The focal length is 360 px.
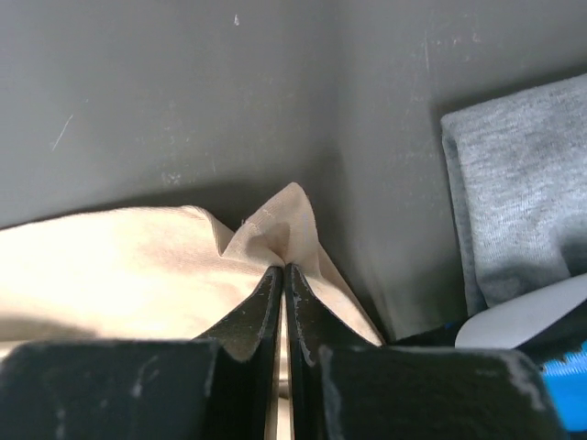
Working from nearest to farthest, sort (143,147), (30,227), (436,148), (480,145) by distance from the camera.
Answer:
(480,145), (436,148), (143,147), (30,227)

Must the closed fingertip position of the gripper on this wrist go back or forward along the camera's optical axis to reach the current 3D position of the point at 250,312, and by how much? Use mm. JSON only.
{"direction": "back", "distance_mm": 56}

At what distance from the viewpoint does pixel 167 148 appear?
0.154 metres

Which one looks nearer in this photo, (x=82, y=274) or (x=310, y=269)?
(x=310, y=269)

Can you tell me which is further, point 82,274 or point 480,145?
point 82,274

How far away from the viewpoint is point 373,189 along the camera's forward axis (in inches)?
5.77

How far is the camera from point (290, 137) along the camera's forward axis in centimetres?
14.2

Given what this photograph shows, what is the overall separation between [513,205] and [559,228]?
0.020 metres

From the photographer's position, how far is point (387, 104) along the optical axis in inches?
5.11

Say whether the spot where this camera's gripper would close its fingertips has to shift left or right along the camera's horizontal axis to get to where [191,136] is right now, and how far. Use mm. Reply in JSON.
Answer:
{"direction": "left", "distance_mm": 39}

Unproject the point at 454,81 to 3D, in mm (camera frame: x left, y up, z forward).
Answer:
(-55, 49, 122)

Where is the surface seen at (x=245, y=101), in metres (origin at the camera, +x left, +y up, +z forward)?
(0.019, 0.047, 0.138)

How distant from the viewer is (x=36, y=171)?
17.2 centimetres

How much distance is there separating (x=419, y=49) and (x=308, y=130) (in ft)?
0.155

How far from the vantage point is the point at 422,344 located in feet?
0.452

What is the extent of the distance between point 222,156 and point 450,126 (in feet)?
0.290

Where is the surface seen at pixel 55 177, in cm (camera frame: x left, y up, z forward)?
(11.5, 2.2, 17.2)

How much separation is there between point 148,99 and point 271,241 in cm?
7.8

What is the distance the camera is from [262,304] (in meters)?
0.098

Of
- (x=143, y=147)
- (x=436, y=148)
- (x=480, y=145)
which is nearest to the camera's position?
(x=480, y=145)

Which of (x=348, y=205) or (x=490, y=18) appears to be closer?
(x=490, y=18)

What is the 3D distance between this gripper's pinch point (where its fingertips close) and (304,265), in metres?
0.016

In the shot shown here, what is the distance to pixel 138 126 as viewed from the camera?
0.496 feet

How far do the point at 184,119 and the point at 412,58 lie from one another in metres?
0.090

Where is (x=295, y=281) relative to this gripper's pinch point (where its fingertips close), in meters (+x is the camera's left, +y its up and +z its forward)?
(-0.004, 0.001, -0.030)

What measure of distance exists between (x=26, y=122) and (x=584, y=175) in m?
0.215

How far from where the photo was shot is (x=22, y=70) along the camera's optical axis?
148mm
